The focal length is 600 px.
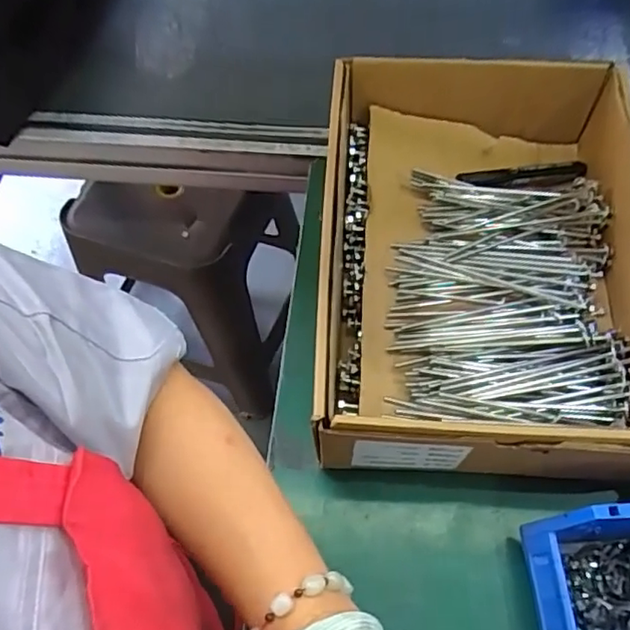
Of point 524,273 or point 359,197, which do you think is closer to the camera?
point 524,273

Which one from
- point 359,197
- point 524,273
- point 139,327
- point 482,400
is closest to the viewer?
point 139,327

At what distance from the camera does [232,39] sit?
0.82 m

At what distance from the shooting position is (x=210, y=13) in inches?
32.71

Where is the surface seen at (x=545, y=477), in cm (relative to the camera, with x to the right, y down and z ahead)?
(18.3, 12.9, 45.1)

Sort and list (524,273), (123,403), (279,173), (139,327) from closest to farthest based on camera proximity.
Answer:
(123,403), (139,327), (524,273), (279,173)

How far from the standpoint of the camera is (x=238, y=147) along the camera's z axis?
663 mm

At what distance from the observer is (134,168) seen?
712 mm

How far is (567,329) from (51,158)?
1.931 feet

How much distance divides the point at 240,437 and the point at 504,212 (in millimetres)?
329

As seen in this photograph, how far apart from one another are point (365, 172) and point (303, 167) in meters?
0.12

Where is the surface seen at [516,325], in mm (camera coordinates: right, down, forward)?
(164, 10, 479)

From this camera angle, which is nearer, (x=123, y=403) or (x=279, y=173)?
(x=123, y=403)

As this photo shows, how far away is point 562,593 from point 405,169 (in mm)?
384

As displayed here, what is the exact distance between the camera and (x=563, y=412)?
17.12 inches

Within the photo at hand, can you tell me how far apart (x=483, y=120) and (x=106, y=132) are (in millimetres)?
403

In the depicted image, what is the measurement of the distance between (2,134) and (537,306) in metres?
0.60

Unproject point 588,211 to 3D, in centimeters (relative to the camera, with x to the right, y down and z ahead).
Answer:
(25.0, -9.1, 54.6)

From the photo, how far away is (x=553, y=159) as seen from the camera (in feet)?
2.00

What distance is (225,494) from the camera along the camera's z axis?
1.034 ft

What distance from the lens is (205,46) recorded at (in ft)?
2.69

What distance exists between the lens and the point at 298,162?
66.5 centimetres
